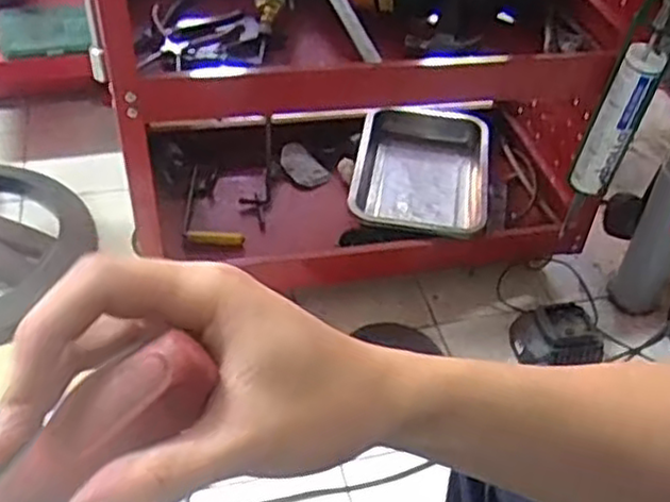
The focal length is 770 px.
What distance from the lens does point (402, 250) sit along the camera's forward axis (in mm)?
1087

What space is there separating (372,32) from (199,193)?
363mm

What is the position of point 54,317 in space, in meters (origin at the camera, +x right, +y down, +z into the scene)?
(-0.086, 0.020, 0.240)

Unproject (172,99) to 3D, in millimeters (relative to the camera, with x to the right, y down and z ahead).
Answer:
(-175, -164, 844)

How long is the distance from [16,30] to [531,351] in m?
0.912

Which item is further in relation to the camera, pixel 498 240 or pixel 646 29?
pixel 498 240

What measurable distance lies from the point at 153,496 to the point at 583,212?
94.4 centimetres

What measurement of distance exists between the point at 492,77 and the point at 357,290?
14.80 inches

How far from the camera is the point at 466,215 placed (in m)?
1.187

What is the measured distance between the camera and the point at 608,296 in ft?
3.790

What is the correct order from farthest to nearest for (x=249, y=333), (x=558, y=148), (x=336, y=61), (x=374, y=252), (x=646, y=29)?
(x=558, y=148), (x=374, y=252), (x=336, y=61), (x=646, y=29), (x=249, y=333)

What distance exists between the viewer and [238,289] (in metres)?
0.263

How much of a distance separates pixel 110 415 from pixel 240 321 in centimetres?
5.1

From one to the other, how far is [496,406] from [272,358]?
102 millimetres

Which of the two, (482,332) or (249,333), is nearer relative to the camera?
(249,333)

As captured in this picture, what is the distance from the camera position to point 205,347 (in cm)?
26.0

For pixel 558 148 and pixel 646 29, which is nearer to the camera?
pixel 646 29

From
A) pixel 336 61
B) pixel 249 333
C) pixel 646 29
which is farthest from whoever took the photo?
pixel 336 61

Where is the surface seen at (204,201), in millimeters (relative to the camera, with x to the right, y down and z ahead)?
(-198, -75, 1184)

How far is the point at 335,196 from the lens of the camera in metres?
1.267

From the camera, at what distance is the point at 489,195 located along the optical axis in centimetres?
121.2

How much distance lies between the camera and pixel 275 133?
1.256 m

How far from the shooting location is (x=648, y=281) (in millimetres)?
1136
